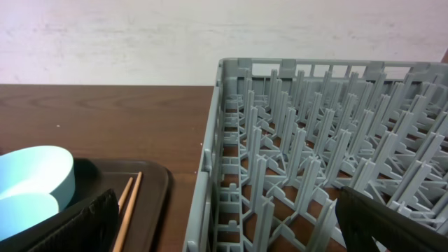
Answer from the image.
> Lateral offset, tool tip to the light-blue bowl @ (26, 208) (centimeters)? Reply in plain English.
Lining my fingers up with the light-blue bowl @ (26, 208) takes a sideways move of 16.8 centimeters to the left.
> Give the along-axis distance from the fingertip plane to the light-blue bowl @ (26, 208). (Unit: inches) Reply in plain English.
The approach-axis offset between the TCP and the light-blue bowl @ (26, 208) is 2.9 inches.
